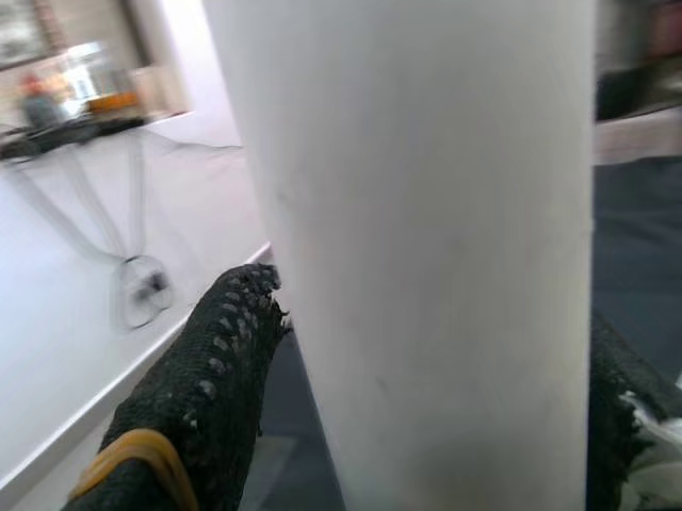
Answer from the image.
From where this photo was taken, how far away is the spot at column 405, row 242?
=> 5.3 centimeters
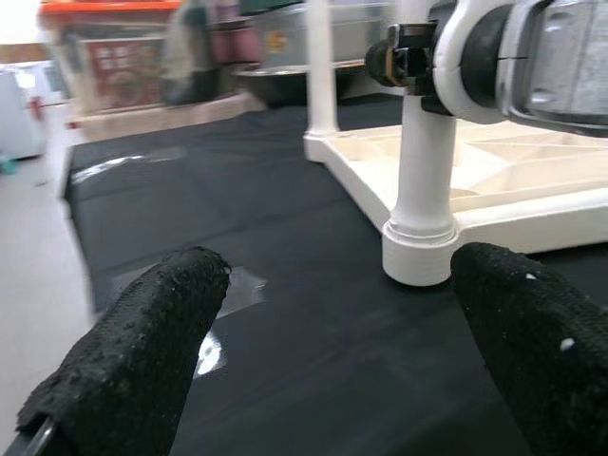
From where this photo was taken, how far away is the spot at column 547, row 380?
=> 6.6 centimeters
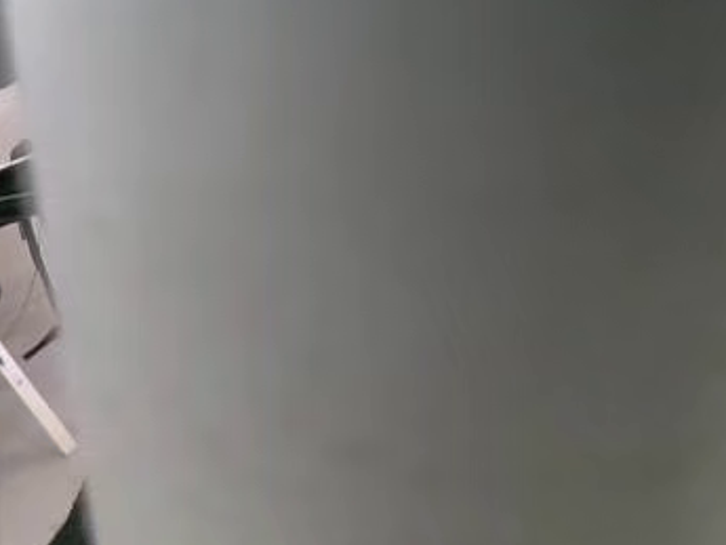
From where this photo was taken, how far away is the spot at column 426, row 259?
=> 4.9 centimeters
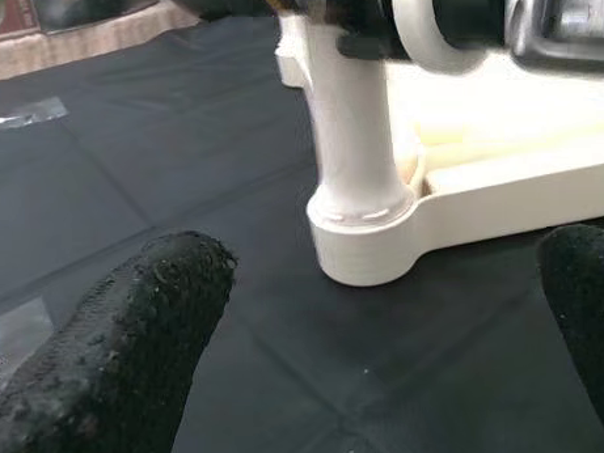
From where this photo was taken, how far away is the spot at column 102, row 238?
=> 32.2 centimeters
